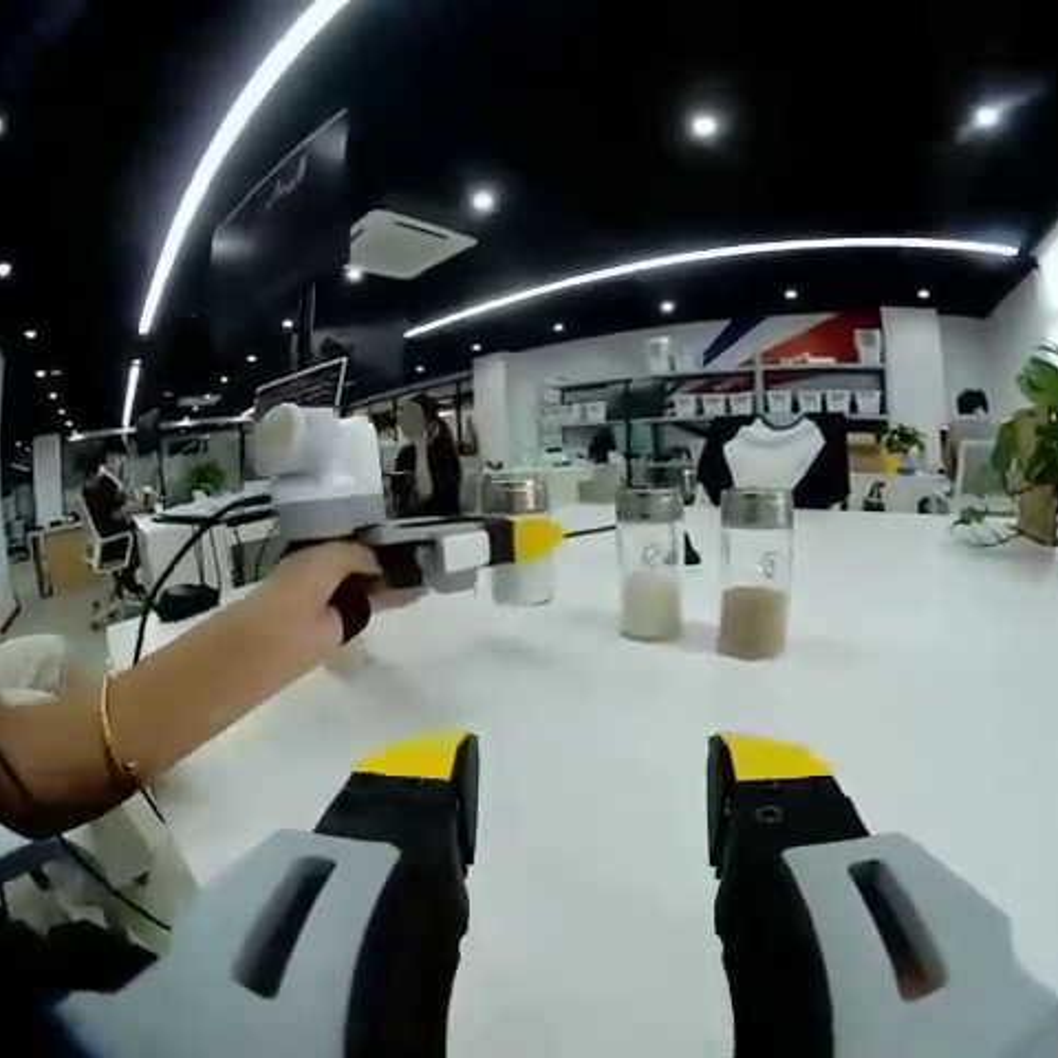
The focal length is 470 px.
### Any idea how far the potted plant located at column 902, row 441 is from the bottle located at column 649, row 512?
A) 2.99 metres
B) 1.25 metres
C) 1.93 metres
A

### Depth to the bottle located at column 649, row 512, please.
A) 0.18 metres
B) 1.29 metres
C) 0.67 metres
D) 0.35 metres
D

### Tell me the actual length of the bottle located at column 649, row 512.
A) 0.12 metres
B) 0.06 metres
A

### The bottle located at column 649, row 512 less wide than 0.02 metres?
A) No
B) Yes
A

